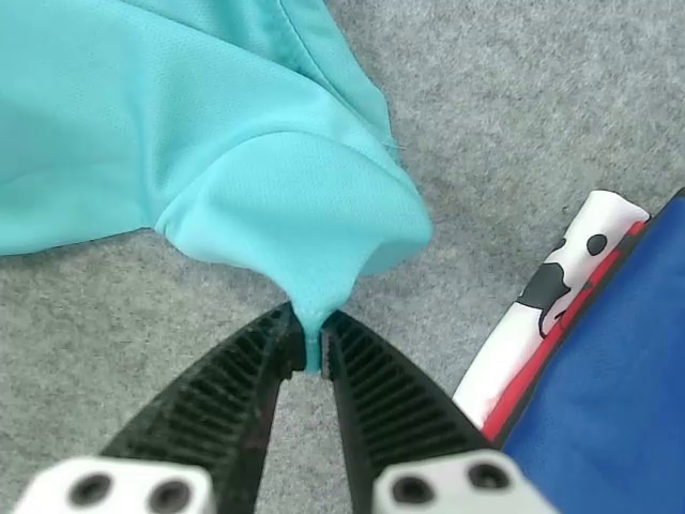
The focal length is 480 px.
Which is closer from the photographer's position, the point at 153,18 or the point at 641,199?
the point at 153,18

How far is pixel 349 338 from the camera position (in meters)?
0.121

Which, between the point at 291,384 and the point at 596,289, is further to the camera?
the point at 291,384

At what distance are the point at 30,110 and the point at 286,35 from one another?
0.101m

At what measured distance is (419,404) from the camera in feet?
0.312

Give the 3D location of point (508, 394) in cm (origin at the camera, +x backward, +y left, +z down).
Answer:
(-21.1, -7.4, 6.2)

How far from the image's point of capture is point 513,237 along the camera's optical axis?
0.716ft

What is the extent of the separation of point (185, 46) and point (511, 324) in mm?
175

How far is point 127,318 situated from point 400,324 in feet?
0.406

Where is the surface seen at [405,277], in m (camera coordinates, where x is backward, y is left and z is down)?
(-0.220, -0.031, 0.012)

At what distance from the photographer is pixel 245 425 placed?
8.9cm

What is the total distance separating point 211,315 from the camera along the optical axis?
0.724ft

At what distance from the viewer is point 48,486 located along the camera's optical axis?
0.234 ft

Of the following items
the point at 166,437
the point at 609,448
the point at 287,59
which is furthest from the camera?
the point at 287,59

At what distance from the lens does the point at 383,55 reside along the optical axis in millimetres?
197

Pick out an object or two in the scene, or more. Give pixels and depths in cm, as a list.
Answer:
- white spotted cloth (546, 311): 20.9 cm
- blue shirt (621, 375): 16.6 cm

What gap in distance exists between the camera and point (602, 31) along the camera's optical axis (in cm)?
19.9

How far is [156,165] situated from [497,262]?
0.495ft
